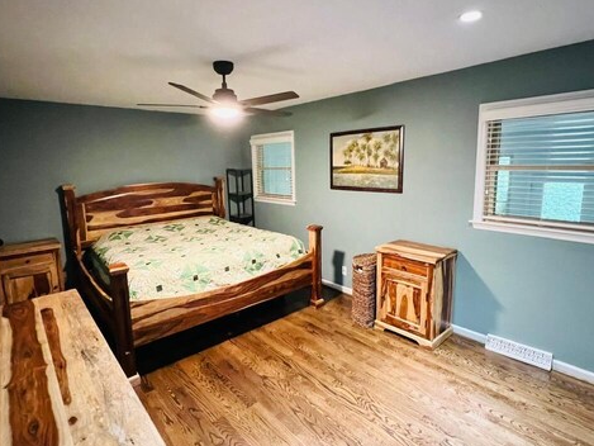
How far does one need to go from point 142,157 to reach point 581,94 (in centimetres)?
451

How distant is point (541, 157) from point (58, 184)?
15.7 ft

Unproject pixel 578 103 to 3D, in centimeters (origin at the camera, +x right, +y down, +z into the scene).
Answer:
(190, -82, 224)

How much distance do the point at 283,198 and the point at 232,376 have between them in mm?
2716

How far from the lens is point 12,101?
11.2ft

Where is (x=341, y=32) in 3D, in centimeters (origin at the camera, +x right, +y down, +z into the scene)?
(26, -114, 193)

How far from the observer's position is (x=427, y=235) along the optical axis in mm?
3206

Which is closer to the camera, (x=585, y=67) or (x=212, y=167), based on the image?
(x=585, y=67)

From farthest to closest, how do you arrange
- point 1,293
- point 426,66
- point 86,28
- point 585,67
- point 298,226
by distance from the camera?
point 298,226, point 1,293, point 426,66, point 585,67, point 86,28

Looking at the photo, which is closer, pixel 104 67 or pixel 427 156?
pixel 104 67

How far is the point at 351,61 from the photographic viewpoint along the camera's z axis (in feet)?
8.14

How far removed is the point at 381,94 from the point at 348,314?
7.52 ft

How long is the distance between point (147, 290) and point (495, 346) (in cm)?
287

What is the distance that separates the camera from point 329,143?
3.91 m

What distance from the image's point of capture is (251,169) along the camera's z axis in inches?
203

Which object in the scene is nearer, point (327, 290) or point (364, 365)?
point (364, 365)

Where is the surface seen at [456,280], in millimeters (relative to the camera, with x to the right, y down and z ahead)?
(1444, 514, 3041)

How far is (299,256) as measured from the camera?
138 inches

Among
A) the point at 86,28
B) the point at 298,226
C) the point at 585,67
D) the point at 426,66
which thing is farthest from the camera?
the point at 298,226

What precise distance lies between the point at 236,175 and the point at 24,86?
9.01 ft

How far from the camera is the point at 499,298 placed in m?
2.81

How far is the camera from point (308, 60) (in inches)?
95.2

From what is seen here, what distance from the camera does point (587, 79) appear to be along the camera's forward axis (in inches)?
87.0
